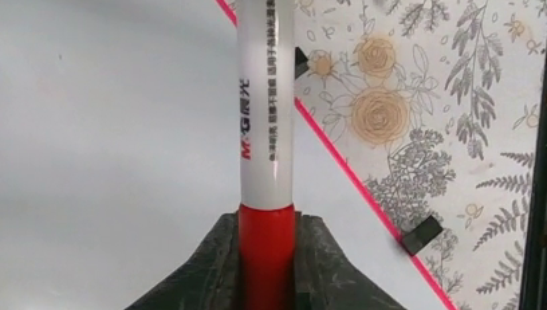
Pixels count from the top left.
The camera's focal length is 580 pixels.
[request] the depth at the white marker near (263, 97)?
[reply] 103 mm
[request] What is the distance between the white marker near (263, 97) and the point at (272, 238), measured point to point?
[reply] 27 mm
[request] i need the depth for the point at (479, 163)
[reply] 396 mm
[request] If I drew a straight line from the point at (73, 114) to the point at (361, 199), how long would it be?
[reply] 184 mm
[request] Looking at this photo, what's the depth of the point at (254, 261)?
[reply] 110 mm
[request] How much distance separates the camera from the point at (412, 117)?
[reply] 403 mm
[request] Let me know the depth of the point at (361, 199).
[reply] 375 mm
